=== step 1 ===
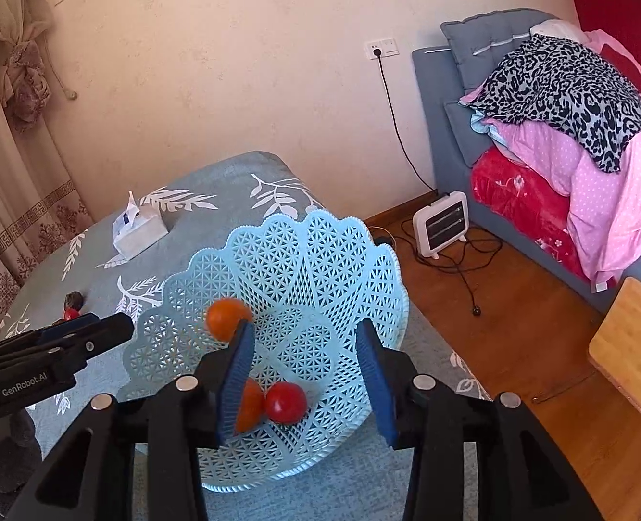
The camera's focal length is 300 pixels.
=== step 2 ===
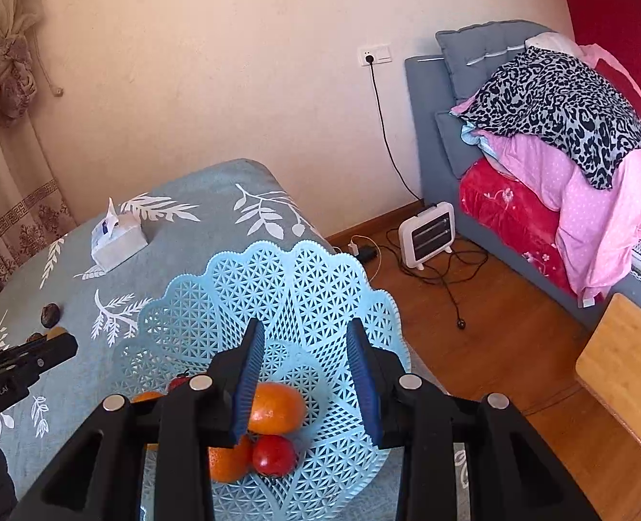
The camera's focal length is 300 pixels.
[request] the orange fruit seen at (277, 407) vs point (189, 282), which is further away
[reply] point (189, 282)
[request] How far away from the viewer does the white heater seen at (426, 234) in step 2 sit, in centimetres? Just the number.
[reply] 126.4
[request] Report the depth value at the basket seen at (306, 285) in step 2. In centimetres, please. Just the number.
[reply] 22.1
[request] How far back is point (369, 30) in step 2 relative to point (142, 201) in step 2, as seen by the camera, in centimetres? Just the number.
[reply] 51.3
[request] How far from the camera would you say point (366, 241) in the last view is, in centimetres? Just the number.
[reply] 154.9
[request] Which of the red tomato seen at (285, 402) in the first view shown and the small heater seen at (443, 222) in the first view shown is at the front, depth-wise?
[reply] red tomato
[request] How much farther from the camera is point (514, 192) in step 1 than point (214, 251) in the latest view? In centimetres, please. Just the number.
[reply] 64.9
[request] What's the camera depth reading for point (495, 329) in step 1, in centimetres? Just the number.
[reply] 93.2
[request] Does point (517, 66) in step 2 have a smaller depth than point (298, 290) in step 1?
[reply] no
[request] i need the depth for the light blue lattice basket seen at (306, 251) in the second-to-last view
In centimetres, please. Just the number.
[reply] 24.7
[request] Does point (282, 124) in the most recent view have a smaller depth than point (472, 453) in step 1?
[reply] no
